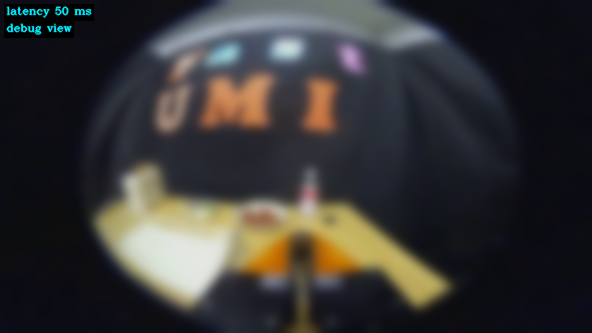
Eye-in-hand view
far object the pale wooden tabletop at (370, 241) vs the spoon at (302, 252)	the pale wooden tabletop
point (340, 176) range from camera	699 millimeters
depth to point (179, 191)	600 millimeters
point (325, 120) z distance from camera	635 millimeters
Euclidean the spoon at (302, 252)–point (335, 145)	616 millimeters
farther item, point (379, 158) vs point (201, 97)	point (379, 158)
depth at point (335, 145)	665 millimeters
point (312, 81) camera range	587 millimeters
